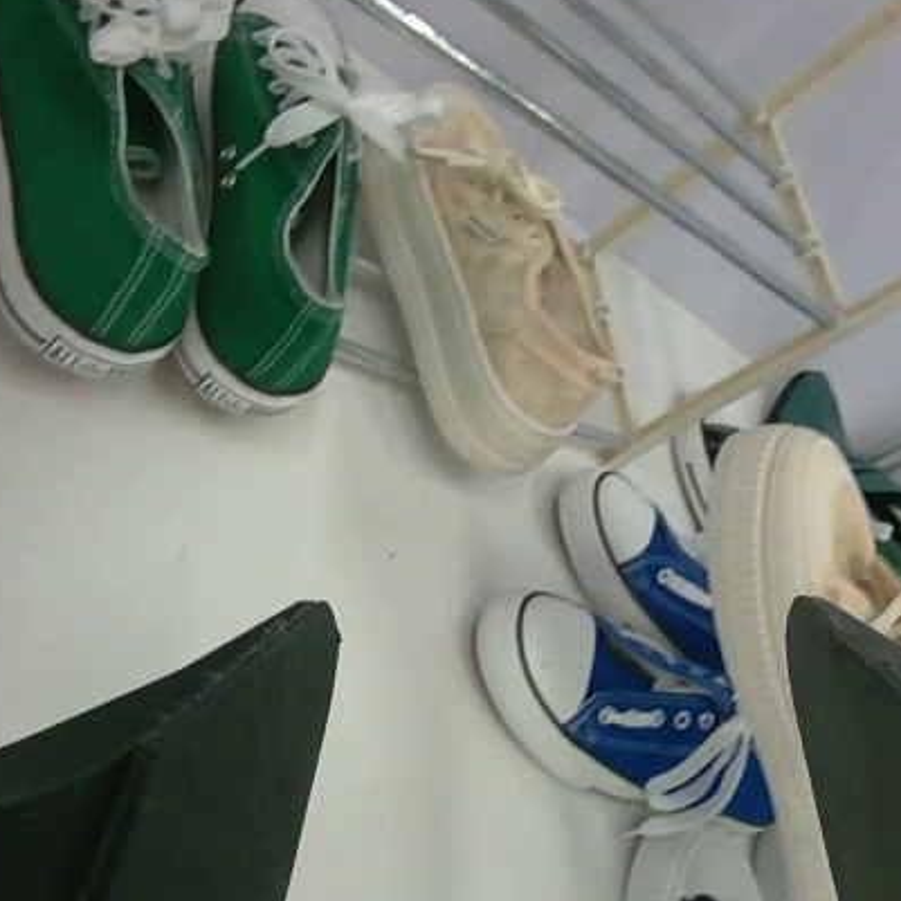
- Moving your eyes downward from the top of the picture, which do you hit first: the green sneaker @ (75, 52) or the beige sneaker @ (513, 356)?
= the green sneaker
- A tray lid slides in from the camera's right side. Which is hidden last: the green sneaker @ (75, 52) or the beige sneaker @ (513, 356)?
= the green sneaker
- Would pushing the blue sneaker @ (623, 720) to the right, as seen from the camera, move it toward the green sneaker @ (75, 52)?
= no
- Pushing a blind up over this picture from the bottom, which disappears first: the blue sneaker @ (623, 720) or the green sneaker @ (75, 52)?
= the blue sneaker
